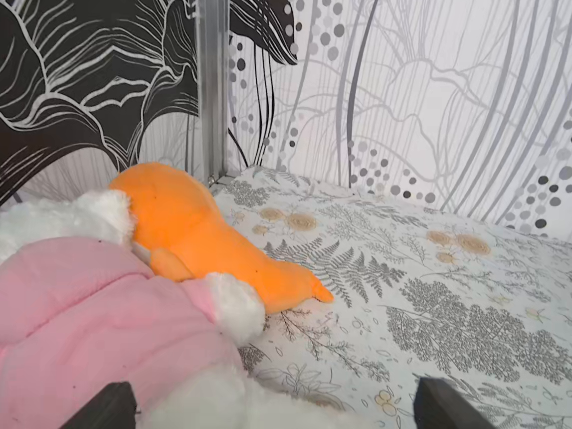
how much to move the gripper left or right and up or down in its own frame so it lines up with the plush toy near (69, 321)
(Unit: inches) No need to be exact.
left by 4 and down by 1
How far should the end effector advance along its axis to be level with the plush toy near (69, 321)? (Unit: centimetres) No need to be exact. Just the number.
5
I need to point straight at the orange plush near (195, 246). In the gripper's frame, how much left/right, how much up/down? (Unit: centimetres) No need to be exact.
left by 6 and down by 6
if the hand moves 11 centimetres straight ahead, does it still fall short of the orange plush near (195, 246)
Yes
